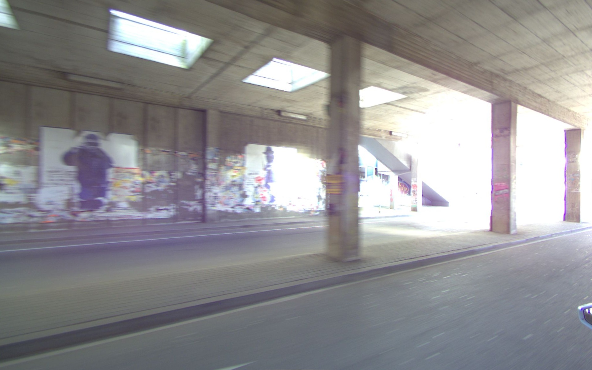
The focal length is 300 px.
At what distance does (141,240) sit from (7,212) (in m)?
4.74

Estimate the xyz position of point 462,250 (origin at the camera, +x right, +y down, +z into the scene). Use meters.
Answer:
(3.71, 1.38, 6.88)

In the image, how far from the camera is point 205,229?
1085cm

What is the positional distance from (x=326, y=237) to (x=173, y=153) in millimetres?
8471

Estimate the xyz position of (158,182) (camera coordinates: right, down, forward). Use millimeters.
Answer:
(-5335, -173, 11631)

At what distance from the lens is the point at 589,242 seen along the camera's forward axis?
8.47m

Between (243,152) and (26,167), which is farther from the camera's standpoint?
(243,152)

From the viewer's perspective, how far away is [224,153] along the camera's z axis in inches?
513

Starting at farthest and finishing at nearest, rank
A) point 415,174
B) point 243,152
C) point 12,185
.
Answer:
point 415,174 → point 243,152 → point 12,185

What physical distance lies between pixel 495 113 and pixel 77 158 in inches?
547

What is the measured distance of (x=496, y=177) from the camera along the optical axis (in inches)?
388

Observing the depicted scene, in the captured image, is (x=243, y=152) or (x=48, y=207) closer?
(x=48, y=207)

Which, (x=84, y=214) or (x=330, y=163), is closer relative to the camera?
(x=330, y=163)

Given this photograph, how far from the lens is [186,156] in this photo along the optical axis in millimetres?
12193

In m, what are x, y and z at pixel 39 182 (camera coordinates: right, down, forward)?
(-8.19, -0.16, 9.62)

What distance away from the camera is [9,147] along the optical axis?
922cm

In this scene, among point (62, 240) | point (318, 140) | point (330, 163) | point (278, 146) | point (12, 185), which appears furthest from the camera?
point (318, 140)

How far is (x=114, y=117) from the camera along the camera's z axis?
1076 centimetres

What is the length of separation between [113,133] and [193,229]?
14.1 feet

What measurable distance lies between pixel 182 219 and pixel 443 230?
9.73 metres

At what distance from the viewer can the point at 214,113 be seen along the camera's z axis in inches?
495

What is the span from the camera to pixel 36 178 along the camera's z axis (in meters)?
9.58

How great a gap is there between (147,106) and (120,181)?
282cm
